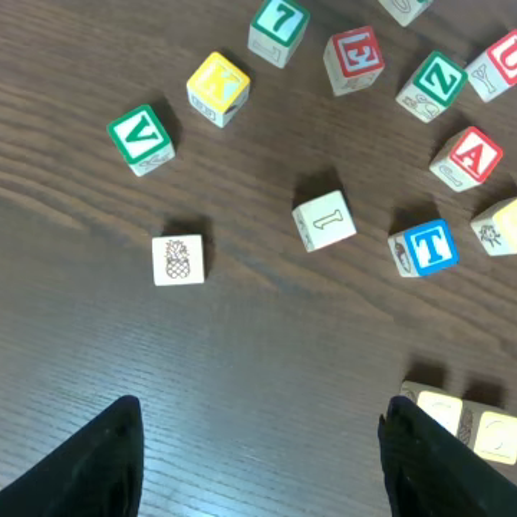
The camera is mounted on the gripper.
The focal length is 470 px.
* **the yellow-topped cube seen at (219,84) est. width (mm):** 34
* **the yellow-topped cube seen at (219,84) z distance from camera (mm):** 296
